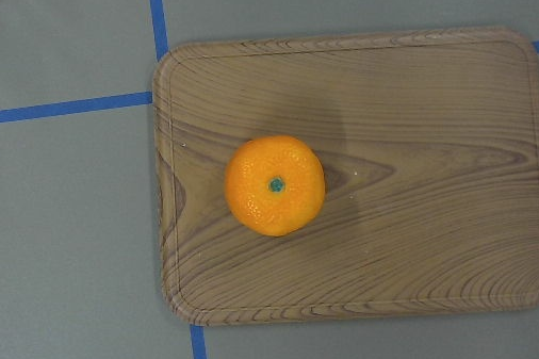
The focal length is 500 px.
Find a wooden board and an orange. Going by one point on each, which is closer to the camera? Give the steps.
Wooden board: pixel (421, 123), depth ≈ 38.4 cm
Orange: pixel (274, 188), depth ≈ 32.7 cm
Comparison: 32.7 < 38.4
Closer: orange
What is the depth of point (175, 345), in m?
0.381
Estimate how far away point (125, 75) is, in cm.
40.0
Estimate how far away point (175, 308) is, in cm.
38.0
